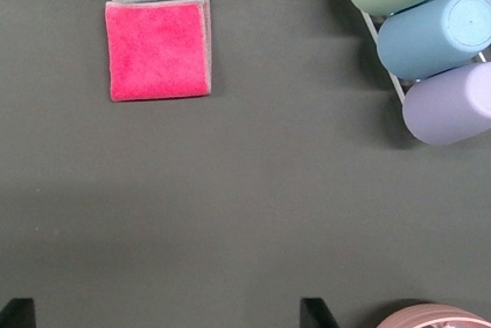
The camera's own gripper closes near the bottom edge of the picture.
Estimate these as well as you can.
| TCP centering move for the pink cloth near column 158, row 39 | 0.022 m to the left; 0.151 m up |
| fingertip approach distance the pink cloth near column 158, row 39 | 0.382 m |
